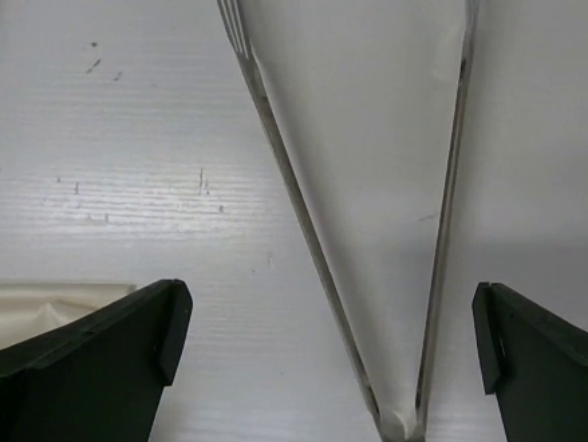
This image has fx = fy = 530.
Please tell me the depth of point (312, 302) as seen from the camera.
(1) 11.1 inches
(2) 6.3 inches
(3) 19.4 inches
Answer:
1
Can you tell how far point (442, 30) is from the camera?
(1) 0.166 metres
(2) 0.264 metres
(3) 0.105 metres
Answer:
2
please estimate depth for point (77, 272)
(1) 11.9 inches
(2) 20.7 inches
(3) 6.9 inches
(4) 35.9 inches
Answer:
1
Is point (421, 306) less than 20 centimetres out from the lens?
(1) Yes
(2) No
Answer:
2
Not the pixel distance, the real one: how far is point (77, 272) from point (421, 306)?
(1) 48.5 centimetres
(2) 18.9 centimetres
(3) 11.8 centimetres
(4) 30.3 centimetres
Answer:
2
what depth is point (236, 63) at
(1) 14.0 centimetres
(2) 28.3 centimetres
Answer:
2
